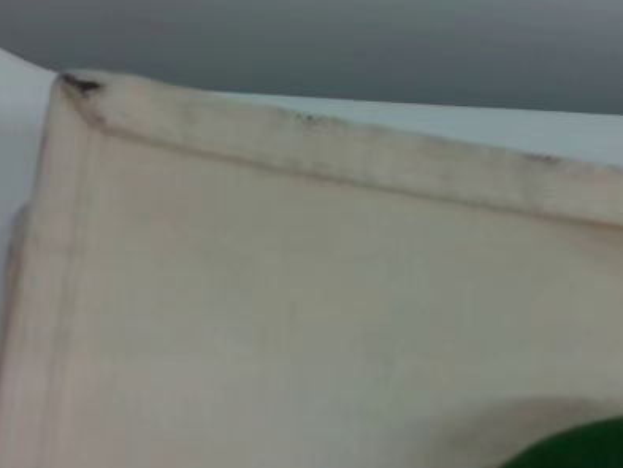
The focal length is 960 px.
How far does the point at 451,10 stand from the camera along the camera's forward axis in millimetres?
292

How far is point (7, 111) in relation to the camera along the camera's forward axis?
237 millimetres

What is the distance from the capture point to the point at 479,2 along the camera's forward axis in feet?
0.95

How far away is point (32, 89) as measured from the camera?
241mm

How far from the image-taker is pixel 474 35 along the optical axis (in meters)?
0.30
